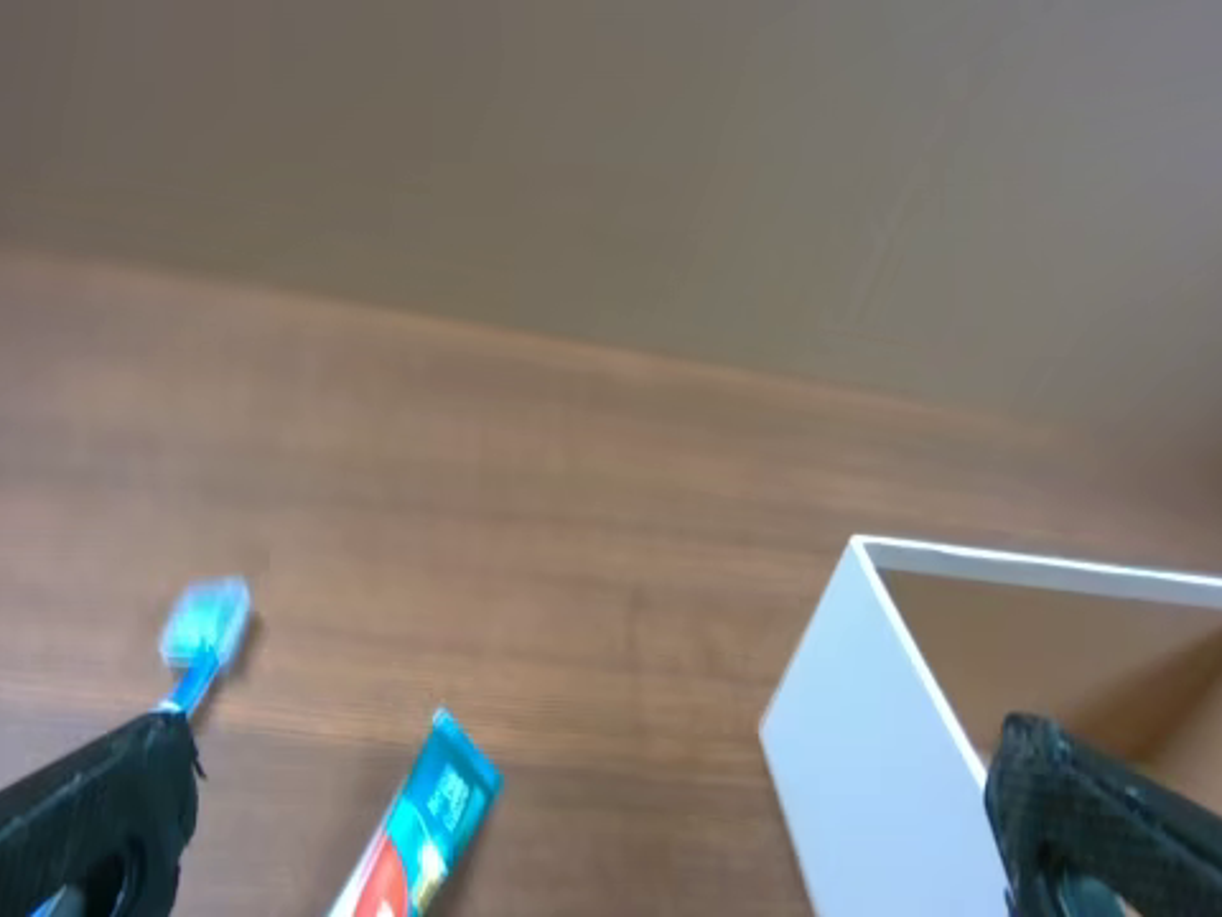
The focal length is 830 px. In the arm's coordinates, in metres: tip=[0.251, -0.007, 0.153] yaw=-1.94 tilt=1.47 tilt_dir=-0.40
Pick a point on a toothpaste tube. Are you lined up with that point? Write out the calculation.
Toothpaste tube: pixel (451, 788)
Going straight down, the gripper lands: below the picture
Gap right in the picture ≈ -0.010 m
Gap up in the picture ≈ 0.104 m
Picture right, in the arm's axes = (cos(yaw), sin(yaw)) = (cos(-1.94), sin(-1.94)) = (-0.361, -0.933)
Picture up, in the arm's axes = (-sin(yaw), cos(yaw)) = (0.933, -0.361)
Move = gap right × picture right + gap up × picture up = -0.010 × (-0.361, -0.933) + 0.104 × (0.933, -0.361) = (0.101, -0.028) m
New position = tip + move = (0.251, -0.007) + (0.101, -0.028) = (0.352, -0.035) m
Length of the move = √(0.101² + (-0.028)²) = 0.105 m
Lined up (within 0.02 m)? 0.105 ≥ 0.02, so no
